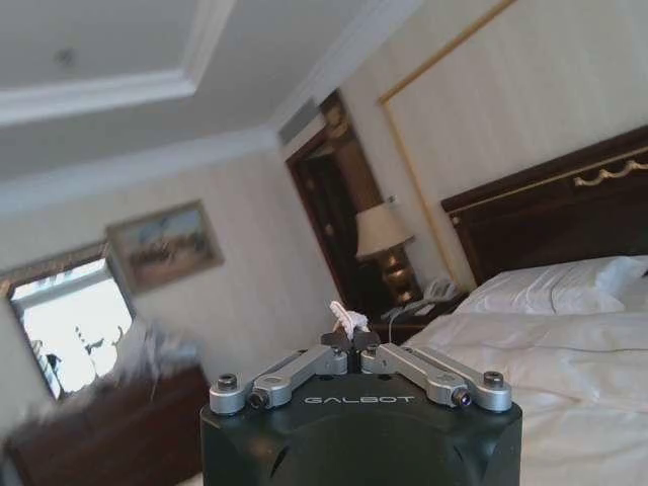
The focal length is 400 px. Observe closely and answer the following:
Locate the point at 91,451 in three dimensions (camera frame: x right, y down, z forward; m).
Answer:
(-1.452, 1.249, 2.447)

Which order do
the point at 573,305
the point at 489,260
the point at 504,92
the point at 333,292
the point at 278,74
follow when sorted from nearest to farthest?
the point at 573,305
the point at 504,92
the point at 489,260
the point at 278,74
the point at 333,292

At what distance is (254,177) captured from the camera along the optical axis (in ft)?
12.573

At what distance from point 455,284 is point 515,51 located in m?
1.434

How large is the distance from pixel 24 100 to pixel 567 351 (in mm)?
2769

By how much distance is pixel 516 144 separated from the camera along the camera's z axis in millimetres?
2081

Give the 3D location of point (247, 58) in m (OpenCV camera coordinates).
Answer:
(-0.500, -1.215, 2.520)

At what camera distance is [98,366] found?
290.5 cm

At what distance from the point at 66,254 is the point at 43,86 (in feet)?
4.161

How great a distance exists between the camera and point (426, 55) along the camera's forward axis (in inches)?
91.38

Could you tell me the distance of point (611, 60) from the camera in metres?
1.650

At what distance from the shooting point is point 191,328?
3325mm

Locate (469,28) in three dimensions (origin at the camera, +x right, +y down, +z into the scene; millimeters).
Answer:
(746, -1150, 2062)

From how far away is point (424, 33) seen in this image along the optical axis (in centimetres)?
228.4

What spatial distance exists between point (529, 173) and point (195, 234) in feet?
8.557

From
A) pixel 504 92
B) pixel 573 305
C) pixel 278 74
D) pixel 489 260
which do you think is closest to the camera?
pixel 573 305

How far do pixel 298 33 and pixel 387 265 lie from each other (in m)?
1.639

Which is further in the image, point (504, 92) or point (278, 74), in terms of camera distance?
point (278, 74)

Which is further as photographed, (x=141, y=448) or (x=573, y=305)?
(x=141, y=448)

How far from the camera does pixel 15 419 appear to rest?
8.664ft

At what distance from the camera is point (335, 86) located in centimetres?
301.6

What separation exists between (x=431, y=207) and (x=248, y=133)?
2.052 meters
